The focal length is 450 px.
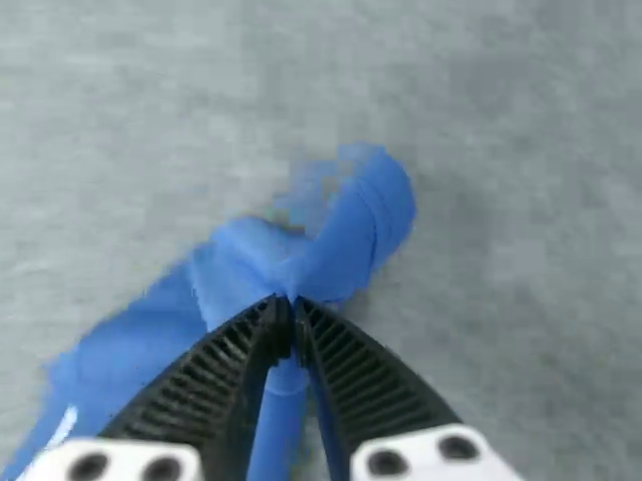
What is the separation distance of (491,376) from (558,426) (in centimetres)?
3.4

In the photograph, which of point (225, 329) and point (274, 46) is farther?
point (274, 46)

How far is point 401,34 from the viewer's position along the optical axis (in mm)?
178

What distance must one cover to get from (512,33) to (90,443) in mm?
182

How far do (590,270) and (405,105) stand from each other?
0.096 meters

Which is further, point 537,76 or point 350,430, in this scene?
point 537,76

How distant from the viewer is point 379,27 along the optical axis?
0.589 ft

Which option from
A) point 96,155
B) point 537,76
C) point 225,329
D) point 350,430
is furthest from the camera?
point 96,155

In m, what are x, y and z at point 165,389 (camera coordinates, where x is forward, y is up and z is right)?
(0.092, -0.031, -0.030)

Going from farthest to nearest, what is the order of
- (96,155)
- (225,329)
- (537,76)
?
(96,155), (537,76), (225,329)

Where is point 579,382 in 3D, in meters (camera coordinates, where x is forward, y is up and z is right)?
(0.184, -0.059, 0.106)

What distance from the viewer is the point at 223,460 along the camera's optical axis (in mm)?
82

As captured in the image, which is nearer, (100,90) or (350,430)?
(350,430)

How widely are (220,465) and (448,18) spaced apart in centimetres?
16.9

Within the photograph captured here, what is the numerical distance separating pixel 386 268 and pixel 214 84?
0.108 metres

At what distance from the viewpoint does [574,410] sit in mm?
186

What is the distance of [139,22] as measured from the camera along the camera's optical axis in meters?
0.197

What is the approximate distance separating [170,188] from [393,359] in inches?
5.58

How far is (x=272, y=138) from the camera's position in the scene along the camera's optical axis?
0.637ft

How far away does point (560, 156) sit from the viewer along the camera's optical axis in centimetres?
17.3

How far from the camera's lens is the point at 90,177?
0.214 m

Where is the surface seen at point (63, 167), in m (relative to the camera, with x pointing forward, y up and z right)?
(0.217, 0.032, -0.119)

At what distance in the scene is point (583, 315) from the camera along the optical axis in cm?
18.0
